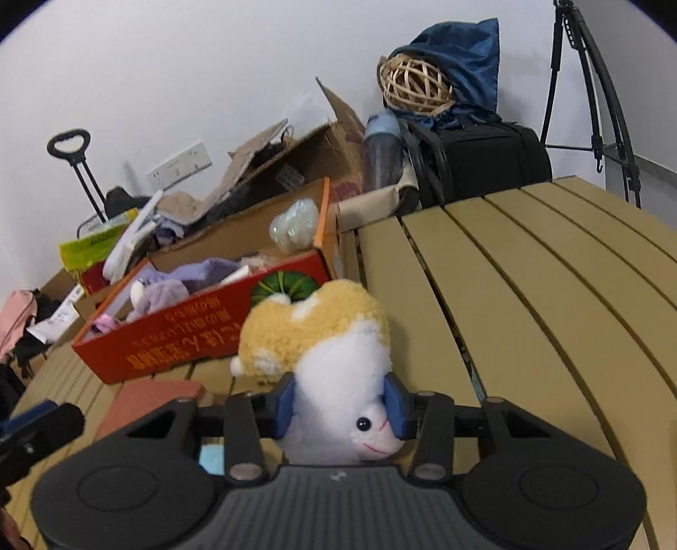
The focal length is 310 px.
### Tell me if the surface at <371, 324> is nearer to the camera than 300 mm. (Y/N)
Y

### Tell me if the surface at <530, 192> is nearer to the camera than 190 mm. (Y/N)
N

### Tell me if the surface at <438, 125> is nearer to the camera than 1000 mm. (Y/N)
Y

